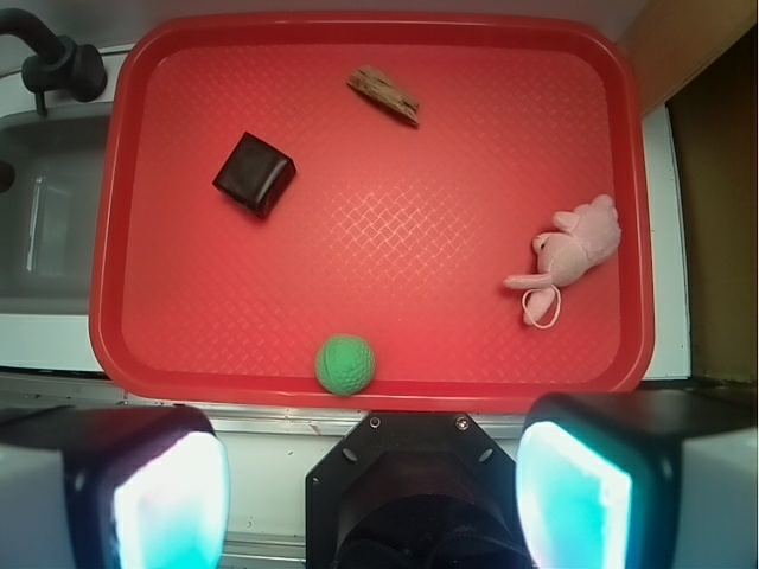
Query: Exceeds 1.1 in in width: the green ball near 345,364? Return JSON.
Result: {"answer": true}
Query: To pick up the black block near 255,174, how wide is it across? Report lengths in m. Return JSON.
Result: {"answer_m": 0.046}
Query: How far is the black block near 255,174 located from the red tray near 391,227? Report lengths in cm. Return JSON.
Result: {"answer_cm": 10.8}
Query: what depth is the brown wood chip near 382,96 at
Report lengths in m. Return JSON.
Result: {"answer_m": 0.301}
